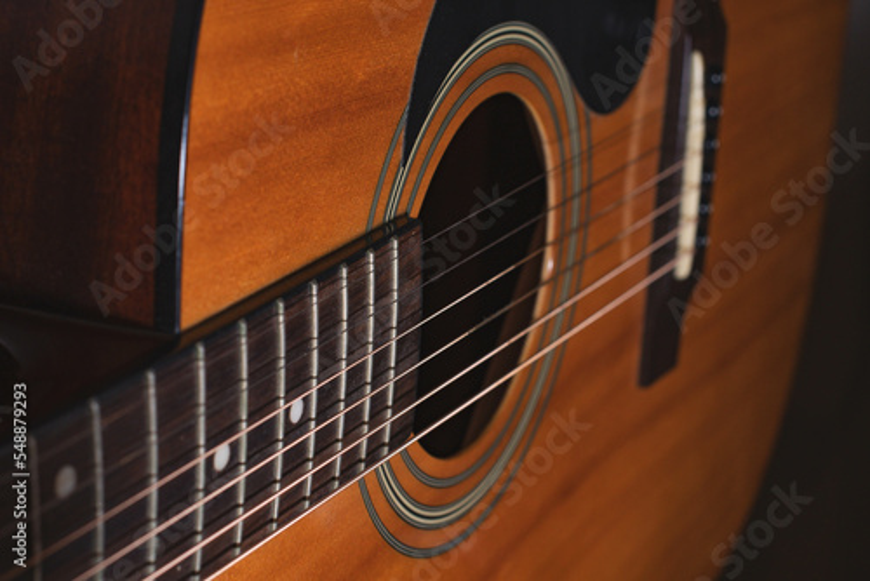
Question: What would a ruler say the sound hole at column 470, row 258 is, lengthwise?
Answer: Roughly 9.8 centimetres.

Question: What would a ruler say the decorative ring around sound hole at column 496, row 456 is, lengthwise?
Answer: Roughly 14.1 centimetres.

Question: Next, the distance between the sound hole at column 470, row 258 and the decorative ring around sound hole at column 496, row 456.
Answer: Roughly 5.8 centimetres.

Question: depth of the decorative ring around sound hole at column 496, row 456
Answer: Roughly 45.4 centimetres.

